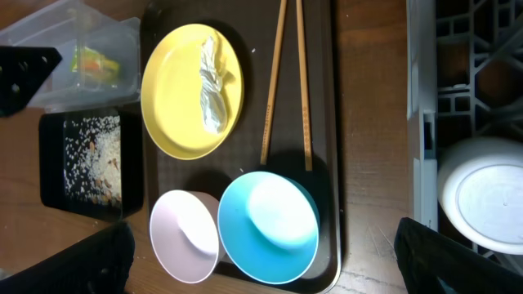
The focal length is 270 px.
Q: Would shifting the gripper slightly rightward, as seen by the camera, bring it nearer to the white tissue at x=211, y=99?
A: no
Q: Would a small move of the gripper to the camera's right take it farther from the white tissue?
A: yes
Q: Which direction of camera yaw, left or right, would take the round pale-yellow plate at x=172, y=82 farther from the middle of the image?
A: right
